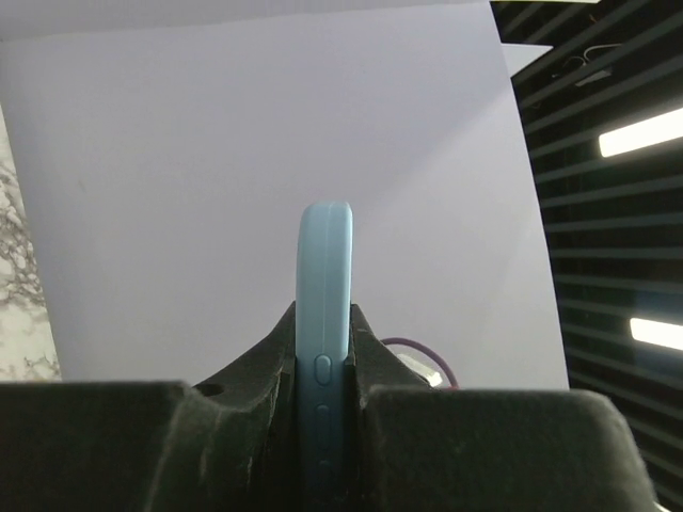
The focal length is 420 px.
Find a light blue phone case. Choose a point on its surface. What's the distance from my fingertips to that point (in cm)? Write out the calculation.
Where the fingertips would meet: at (326, 313), depth ≈ 14.9 cm
Light blue phone case: at (326, 232), depth ≈ 9.5 cm
Forward = object depth - fingertip depth = 9.5 - 14.9 = -5.4 cm
Right of the fingertips ≈ 0.2 cm
Down from the fingertips ≈ -2.5 cm
Straight-line distance = sqrt(forward^2 + right^2 + down^2) = sqrt((-5.4)^2 + 0.2^2 + (-2.5)^2) = 6.0 cm
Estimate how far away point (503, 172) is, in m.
0.865
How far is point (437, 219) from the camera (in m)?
0.835
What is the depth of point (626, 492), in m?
0.029
